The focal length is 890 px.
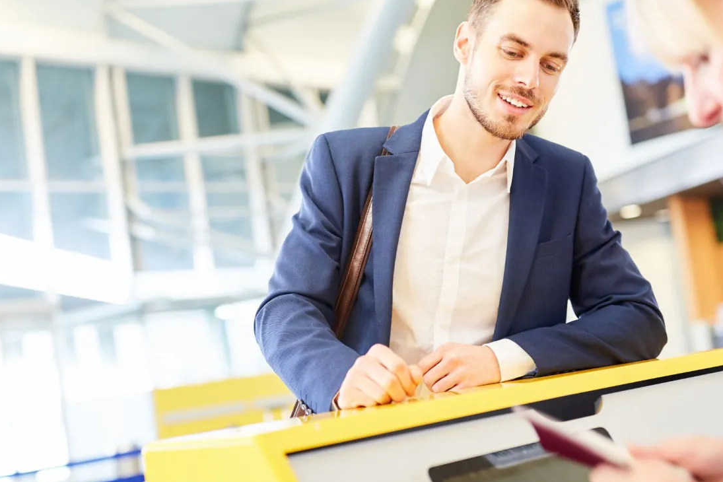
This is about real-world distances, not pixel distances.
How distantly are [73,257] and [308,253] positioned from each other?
10600mm

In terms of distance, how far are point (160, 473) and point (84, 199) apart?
1144 centimetres

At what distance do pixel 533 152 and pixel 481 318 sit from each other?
1.27ft

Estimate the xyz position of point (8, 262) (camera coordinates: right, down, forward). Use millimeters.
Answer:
(-4509, 275, 11111)

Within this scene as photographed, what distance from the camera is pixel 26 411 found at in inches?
436

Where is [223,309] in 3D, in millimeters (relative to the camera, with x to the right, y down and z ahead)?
(-2090, 1045, 13332)

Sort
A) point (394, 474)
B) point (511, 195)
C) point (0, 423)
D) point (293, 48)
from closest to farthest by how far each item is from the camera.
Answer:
point (394, 474)
point (511, 195)
point (0, 423)
point (293, 48)

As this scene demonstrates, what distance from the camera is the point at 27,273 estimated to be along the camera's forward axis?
11256 mm

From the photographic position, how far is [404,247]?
1946 millimetres

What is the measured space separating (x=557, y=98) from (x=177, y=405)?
6.52 m

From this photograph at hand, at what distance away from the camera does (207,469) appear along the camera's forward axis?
3.72 feet

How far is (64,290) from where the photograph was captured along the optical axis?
11592 millimetres

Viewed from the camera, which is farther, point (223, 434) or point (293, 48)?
point (293, 48)

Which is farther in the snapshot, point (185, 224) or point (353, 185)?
point (185, 224)

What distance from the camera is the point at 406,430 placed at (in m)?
1.15

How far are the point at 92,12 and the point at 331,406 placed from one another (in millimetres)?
11606

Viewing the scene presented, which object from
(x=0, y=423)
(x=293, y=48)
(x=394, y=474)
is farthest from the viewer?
(x=293, y=48)

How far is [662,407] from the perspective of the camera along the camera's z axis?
4.35 ft

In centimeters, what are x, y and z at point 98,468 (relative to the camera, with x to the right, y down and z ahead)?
(-360, 312, 1200)

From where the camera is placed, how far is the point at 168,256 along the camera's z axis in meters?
12.8

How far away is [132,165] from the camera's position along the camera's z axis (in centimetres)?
1260

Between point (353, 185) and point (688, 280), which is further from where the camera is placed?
point (688, 280)

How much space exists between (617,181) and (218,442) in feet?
38.1
